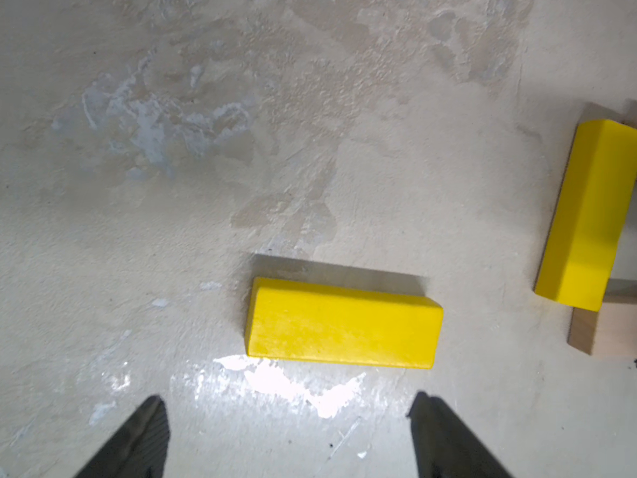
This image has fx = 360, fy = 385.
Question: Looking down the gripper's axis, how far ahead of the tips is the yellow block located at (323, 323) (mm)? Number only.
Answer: 61

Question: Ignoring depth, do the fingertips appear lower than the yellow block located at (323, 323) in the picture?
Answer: yes

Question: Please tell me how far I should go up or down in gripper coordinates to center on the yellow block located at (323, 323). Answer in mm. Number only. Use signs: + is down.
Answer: 27

